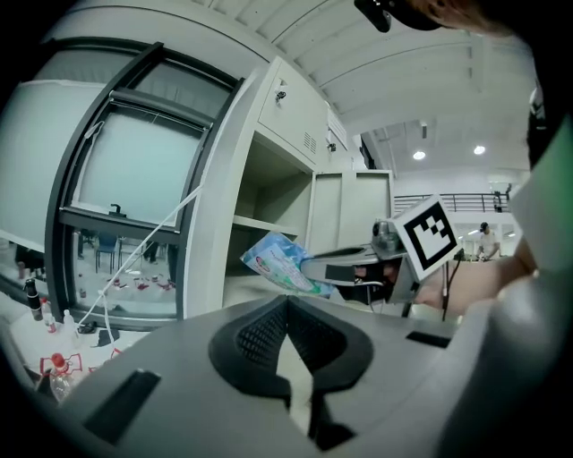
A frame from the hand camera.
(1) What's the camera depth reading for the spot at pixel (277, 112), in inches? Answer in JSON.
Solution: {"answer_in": 13.1}
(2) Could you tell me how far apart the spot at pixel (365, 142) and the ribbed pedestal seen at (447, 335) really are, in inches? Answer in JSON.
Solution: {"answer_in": null}
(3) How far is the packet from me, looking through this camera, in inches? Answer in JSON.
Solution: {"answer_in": 7.5}
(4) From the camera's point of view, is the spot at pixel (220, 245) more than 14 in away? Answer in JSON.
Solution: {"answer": false}
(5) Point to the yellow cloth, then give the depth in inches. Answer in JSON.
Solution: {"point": null, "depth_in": null}
